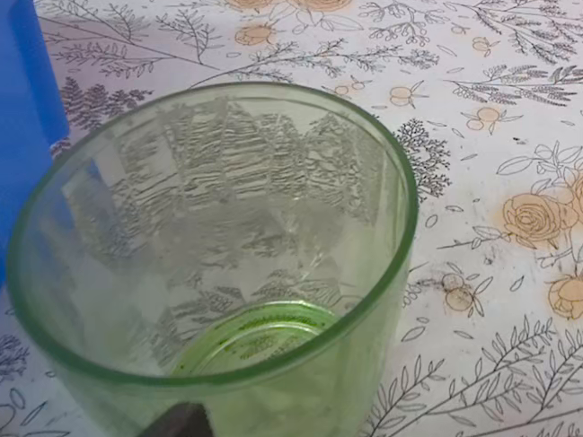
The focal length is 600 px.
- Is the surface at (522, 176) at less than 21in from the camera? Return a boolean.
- true
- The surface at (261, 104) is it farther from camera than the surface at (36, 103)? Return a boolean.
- false
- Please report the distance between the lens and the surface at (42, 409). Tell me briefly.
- Estimated at 9.0in.
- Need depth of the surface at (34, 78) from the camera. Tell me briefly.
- Maybe 9.8in.
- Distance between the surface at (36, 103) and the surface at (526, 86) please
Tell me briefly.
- roughly 8.7in
